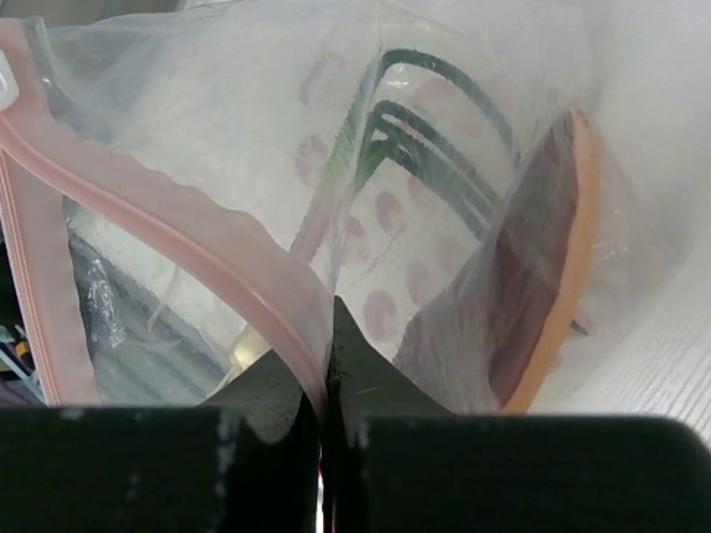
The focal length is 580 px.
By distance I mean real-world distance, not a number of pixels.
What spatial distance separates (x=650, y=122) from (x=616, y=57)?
48 millimetres

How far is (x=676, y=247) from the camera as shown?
362 mm

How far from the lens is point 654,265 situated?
1.200 ft

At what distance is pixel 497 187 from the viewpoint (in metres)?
0.39

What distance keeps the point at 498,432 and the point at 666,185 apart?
38.2 centimetres

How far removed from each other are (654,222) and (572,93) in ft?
0.32

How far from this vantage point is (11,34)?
0.12m

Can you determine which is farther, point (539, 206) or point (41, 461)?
point (539, 206)

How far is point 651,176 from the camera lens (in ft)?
1.20

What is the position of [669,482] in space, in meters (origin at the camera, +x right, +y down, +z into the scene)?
(0.017, 0.012, 0.033)

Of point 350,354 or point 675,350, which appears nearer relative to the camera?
point 350,354

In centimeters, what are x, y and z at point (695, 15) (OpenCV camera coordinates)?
(21.0, -15.5, 36.0)

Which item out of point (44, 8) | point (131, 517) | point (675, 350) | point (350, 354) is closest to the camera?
point (131, 517)

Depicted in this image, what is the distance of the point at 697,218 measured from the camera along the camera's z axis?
358 mm

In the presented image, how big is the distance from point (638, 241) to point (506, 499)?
378 millimetres

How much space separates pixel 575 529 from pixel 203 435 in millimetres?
22

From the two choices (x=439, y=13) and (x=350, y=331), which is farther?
(x=439, y=13)

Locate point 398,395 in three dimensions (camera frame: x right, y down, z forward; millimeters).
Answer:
(7, 20, 93)

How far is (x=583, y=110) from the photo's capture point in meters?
0.38

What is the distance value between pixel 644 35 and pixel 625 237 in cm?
12.8

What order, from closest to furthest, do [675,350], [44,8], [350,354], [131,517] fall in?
[131,517]
[350,354]
[675,350]
[44,8]

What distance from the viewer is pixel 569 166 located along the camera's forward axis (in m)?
0.38

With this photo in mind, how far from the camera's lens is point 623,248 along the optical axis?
372mm
